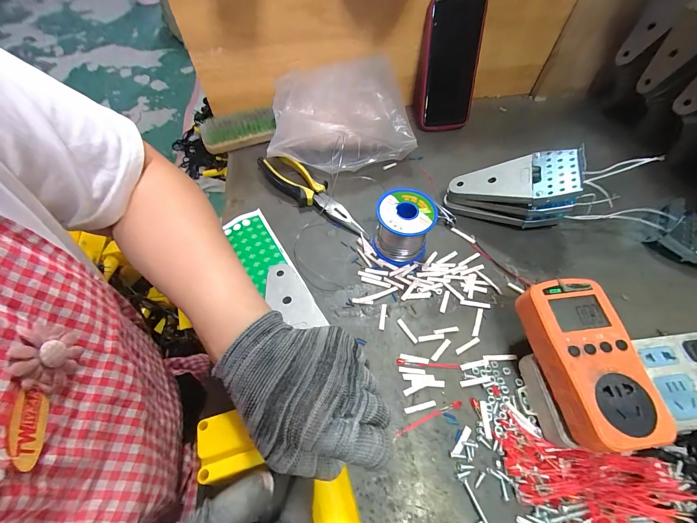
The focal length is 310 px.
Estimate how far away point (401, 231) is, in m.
0.328
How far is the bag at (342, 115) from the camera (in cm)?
46.0
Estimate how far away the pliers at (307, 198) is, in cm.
41.2
